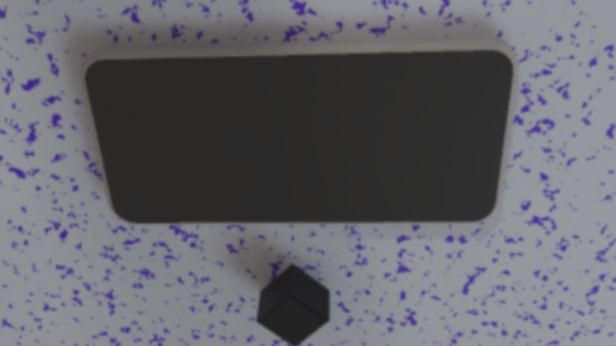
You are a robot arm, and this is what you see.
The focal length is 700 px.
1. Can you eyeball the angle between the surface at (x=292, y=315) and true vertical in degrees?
90
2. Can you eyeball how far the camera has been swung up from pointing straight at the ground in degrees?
31
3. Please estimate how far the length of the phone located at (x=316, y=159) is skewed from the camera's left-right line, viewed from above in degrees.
2
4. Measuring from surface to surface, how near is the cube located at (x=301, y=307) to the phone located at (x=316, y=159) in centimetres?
2
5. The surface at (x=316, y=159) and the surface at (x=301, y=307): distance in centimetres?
6
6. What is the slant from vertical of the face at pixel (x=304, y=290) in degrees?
0
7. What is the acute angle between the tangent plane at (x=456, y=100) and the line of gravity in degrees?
90
